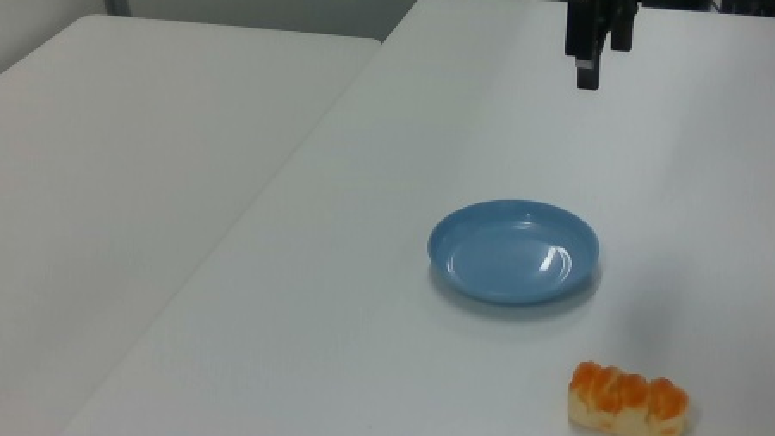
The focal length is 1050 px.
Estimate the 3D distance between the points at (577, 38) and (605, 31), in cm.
2.7
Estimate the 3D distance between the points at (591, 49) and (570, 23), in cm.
3.2
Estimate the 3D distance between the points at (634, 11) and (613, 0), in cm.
8.0
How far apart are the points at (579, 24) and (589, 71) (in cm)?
5.7
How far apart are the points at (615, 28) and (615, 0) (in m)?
0.09
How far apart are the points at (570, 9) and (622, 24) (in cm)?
12.9
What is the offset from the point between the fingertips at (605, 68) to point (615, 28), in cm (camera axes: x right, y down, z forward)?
1.5, -4.5, 1.7
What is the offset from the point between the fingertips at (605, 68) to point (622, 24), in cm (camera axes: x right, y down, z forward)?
2.1, -4.7, 1.0
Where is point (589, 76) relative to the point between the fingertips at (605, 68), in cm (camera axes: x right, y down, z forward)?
-2.7, 1.8, -4.9
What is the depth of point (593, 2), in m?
0.98
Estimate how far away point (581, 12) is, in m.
0.99
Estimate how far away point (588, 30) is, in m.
1.00
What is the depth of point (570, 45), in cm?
101.3
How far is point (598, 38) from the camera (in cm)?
102.2
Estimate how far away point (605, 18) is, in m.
1.03
